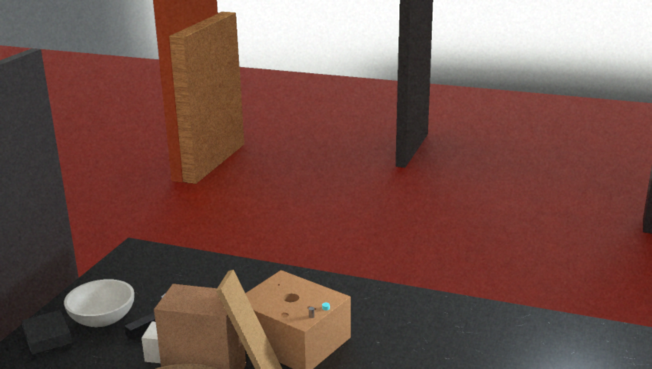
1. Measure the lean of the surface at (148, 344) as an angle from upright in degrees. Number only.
0
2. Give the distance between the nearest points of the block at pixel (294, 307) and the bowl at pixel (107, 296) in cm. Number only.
18.0
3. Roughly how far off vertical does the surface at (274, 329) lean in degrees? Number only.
0
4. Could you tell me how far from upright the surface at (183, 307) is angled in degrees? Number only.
90
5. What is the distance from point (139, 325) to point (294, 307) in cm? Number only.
25.1
